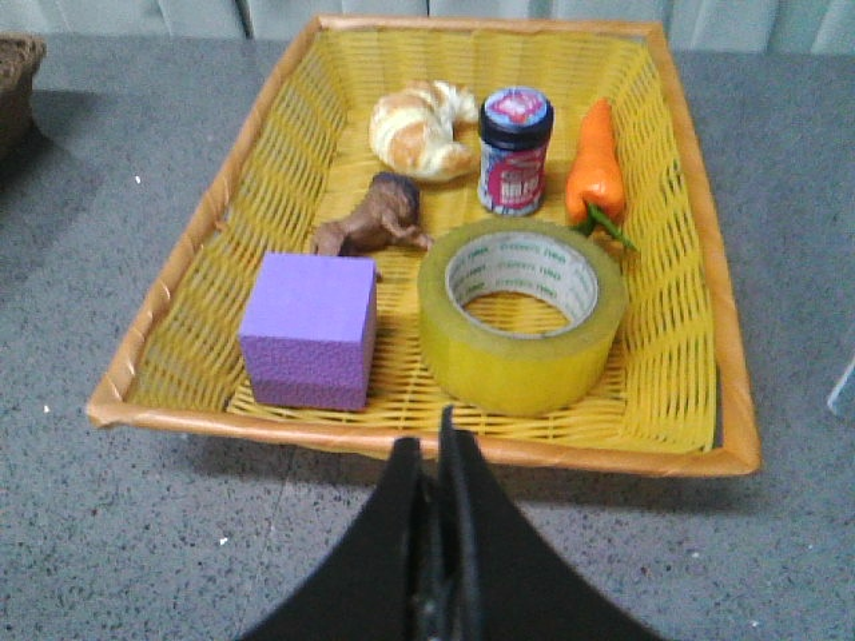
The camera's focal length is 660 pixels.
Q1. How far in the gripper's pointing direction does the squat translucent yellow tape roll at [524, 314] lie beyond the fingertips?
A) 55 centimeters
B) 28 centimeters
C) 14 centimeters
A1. B) 28 centimeters

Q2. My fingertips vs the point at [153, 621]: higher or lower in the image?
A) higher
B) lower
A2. A) higher

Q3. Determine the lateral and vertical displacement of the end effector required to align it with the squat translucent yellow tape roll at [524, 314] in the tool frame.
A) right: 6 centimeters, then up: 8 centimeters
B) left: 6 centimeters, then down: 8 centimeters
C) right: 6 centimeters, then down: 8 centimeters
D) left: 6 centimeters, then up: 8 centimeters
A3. C) right: 6 centimeters, then down: 8 centimeters

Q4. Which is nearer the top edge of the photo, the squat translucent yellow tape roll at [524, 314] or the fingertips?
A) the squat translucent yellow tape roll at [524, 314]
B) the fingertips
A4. A) the squat translucent yellow tape roll at [524, 314]

